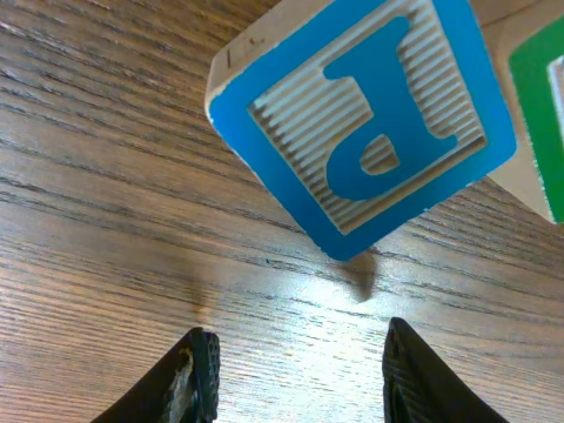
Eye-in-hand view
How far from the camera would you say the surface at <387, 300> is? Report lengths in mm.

104 millimeters

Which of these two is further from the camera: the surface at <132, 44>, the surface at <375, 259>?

the surface at <375, 259>

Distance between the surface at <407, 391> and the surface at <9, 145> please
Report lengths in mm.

91 millimeters

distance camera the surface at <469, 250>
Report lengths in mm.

99 millimeters

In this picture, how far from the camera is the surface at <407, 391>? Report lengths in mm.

76 millimeters

